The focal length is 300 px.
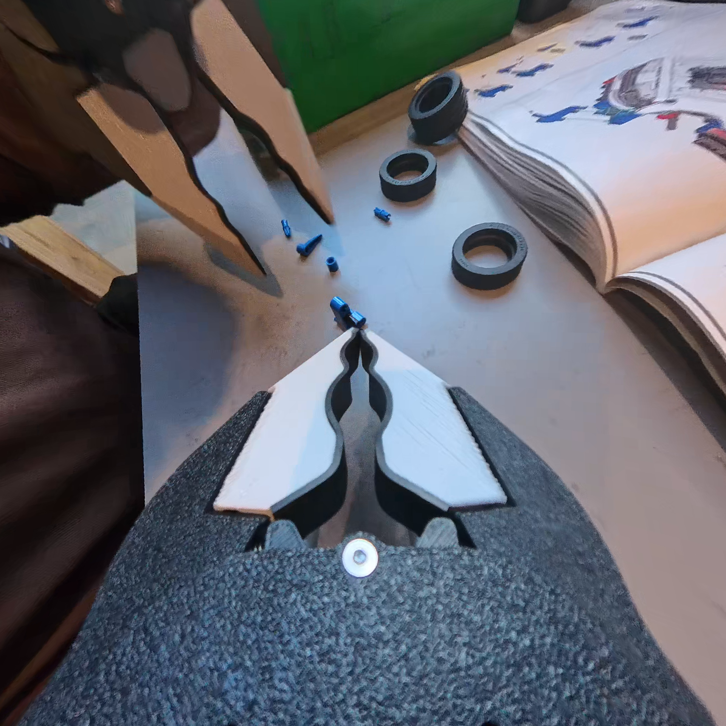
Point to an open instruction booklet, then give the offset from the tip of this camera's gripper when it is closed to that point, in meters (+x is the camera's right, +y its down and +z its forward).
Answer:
(589,137), offset (0.132, -0.117, 0.025)

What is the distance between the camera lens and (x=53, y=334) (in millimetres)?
212

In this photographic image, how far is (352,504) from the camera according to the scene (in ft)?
0.500

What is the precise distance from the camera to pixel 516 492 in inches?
2.62

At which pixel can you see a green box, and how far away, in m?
[373, 47], 0.259 m

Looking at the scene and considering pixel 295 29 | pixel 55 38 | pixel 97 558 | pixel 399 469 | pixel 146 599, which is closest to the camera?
pixel 146 599

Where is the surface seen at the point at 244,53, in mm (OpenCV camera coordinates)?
(-54, -140, 138)

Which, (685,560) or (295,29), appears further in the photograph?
(295,29)

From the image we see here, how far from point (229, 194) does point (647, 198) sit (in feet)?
1.011

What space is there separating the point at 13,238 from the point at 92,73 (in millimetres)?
697

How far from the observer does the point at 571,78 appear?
0.221 metres

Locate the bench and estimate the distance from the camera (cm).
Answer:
(491,393), 16.2 cm

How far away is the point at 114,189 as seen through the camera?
166.1 cm

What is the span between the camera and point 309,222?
0.810 ft

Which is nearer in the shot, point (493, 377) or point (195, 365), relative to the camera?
point (493, 377)

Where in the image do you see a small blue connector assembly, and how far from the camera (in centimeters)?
(345, 311), 19.0 centimeters

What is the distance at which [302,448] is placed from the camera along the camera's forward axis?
0.251 feet

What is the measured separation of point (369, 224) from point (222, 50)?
12.2 centimetres

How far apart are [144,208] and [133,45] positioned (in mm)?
204

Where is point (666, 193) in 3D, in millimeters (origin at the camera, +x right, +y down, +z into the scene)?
(152, -85, 153)

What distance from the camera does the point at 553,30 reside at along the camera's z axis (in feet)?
0.903
